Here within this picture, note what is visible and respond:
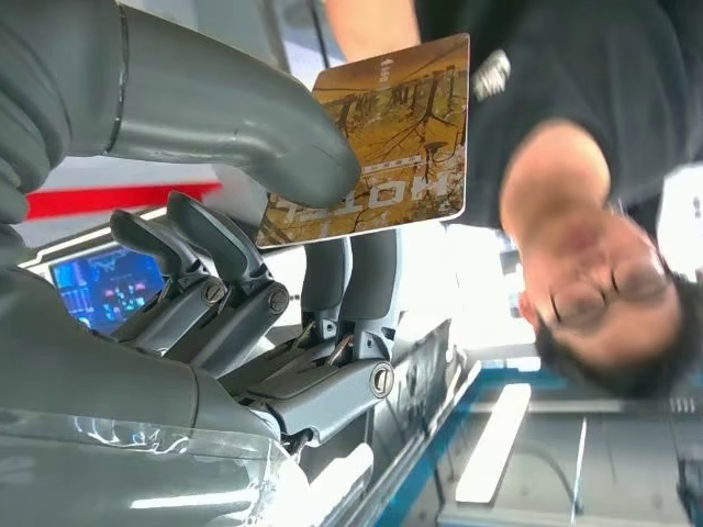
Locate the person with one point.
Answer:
(584,144)

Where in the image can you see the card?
(381, 155)

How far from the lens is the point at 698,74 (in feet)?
1.898

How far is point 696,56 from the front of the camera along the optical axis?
576 millimetres

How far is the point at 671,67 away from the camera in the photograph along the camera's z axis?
56.6cm

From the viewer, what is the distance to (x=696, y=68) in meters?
0.578
